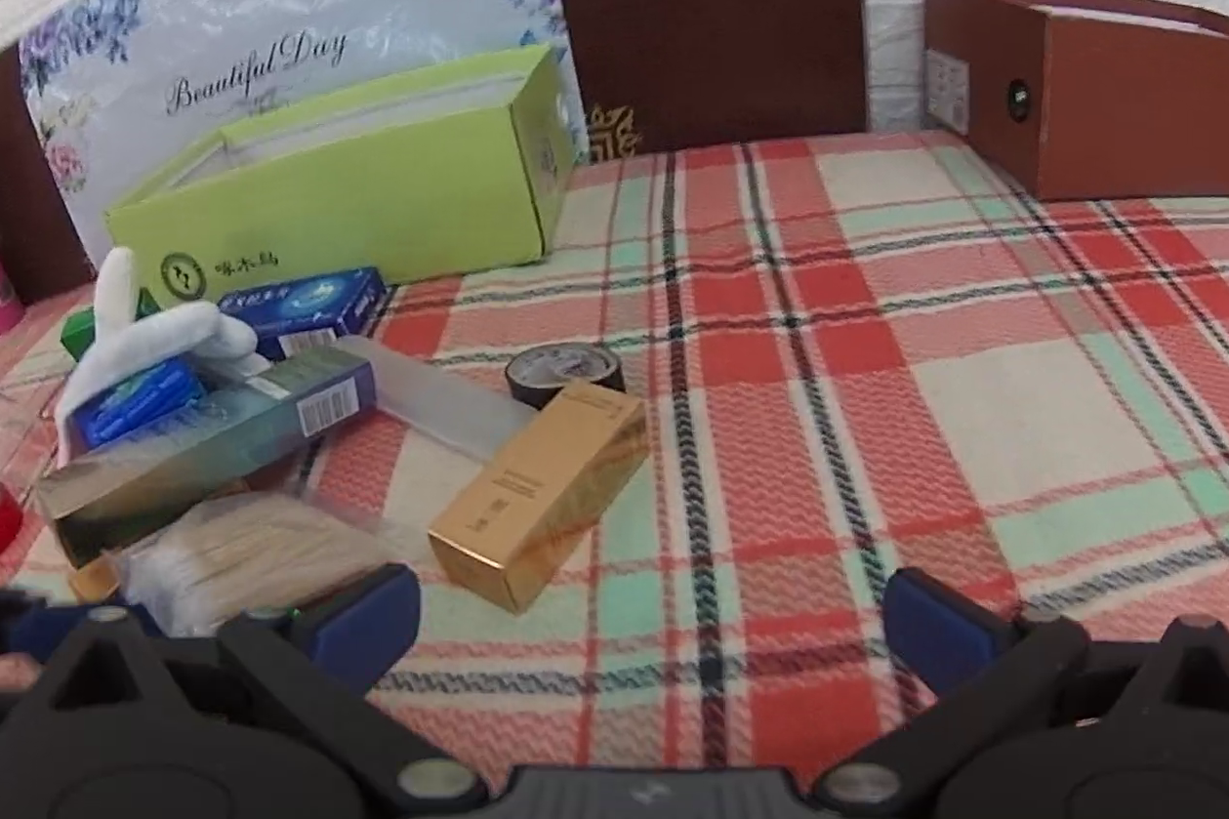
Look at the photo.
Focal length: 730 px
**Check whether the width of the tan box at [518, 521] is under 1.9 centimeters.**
nope

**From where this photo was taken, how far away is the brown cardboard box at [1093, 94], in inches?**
about 12.5 inches

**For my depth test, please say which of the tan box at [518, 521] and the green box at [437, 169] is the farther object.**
the green box

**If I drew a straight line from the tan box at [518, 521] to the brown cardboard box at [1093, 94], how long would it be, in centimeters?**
about 36.2 centimeters

